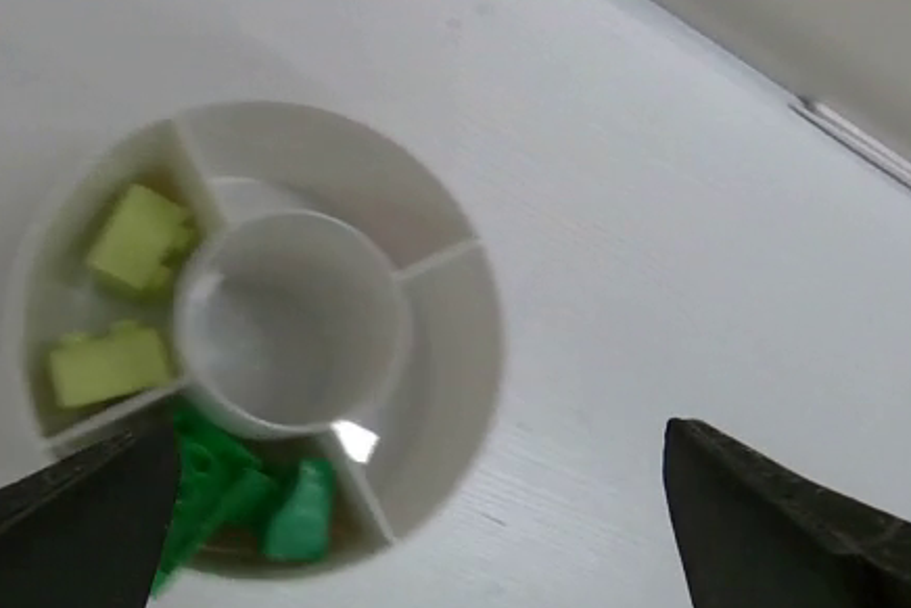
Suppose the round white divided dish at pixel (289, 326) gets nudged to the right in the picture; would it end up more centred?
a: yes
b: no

a

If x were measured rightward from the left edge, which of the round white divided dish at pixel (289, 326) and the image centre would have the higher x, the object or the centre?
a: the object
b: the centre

b

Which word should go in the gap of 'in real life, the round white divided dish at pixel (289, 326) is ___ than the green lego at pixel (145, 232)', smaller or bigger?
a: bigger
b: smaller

a

